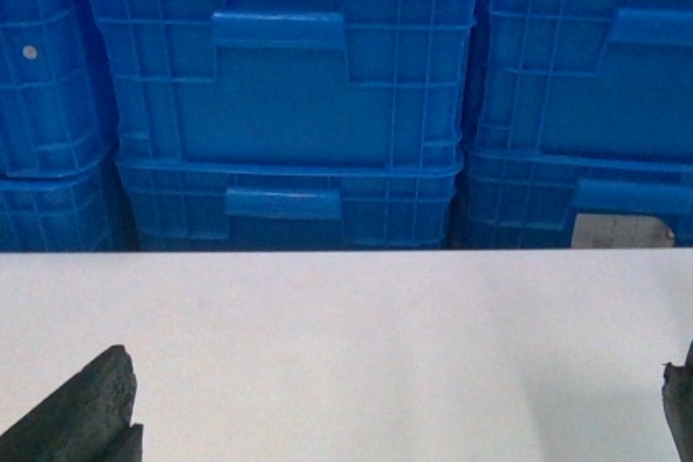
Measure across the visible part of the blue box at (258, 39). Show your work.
True size ≈ 29.2 cm
Edge pixels: (105, 38), (467, 41)
Size in pixels = √((467 - 105)² + (41 - 38)²) = 362 px
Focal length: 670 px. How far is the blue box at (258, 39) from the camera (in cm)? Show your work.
Distance = focal length × true size / size in pixels = 670 × 29.2 / 362 = 54.0 cm
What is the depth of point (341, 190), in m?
0.599
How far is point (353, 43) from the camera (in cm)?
53.0
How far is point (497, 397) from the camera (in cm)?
43.2
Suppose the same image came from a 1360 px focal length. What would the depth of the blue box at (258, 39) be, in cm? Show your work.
Distance = focal length × true size / size in pixels = 1360 × 29.2 / 362 = 109.7 cm
